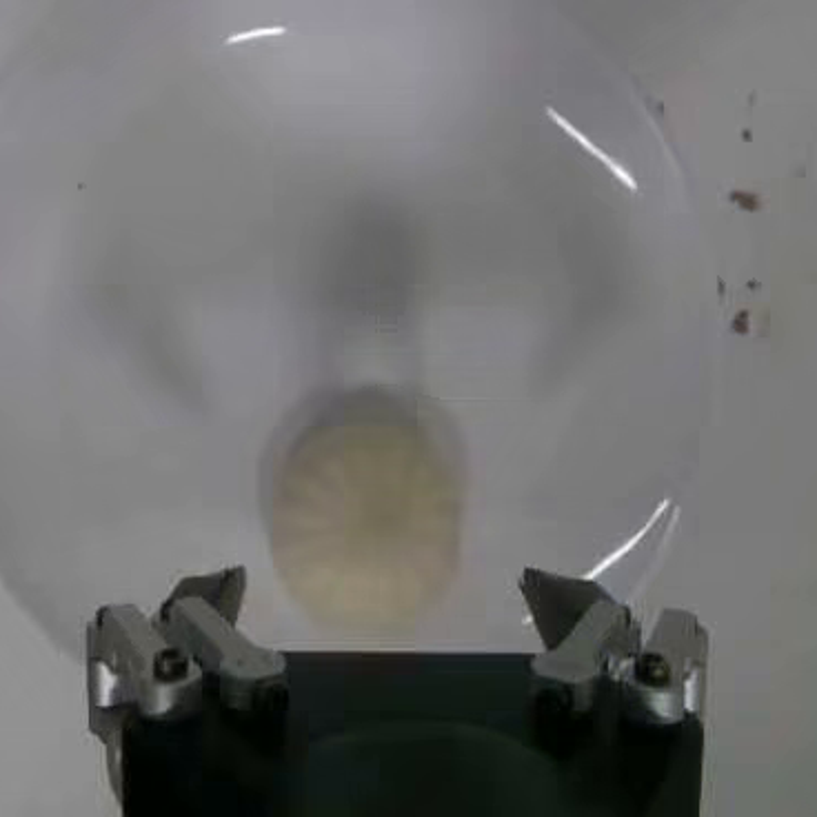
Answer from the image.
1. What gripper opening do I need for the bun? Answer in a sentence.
The width of the bun is 7.9 cm.
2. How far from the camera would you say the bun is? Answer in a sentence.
The bun has a depth from the camera of 30.3 cm.
